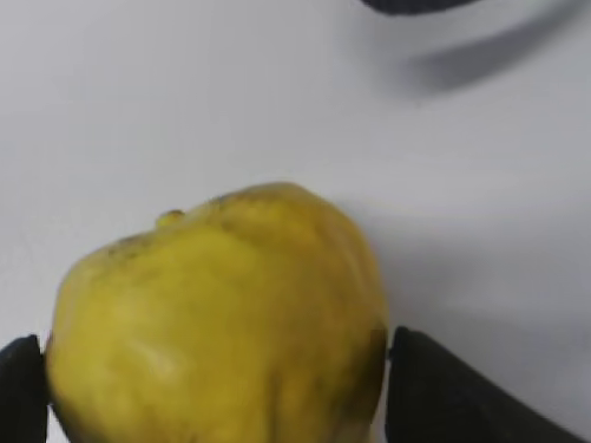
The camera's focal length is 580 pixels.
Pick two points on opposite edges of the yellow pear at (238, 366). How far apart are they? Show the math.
Real size ≈ 6.5 cm
Endpoints: (47, 358), (383, 373)
Size in the image = √((383 − 47)² + (373 − 358)²) = 336 px
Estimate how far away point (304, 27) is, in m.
0.192
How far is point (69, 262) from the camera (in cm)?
18.2
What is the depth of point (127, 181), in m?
0.186
